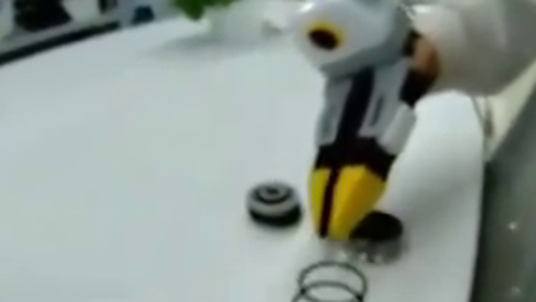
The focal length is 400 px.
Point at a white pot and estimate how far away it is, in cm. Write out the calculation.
Location: (238, 21)
Opposite edges: (207, 17), (263, 17)
Size in pixels = 263 − 207 = 56 px
Physical size ≈ 14.1 cm
Distance = focal length × physical size / size in pixels = 400 × 14.1 / 56 = 100.7 cm
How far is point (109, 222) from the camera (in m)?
0.30
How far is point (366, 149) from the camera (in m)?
0.26
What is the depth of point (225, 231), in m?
0.29
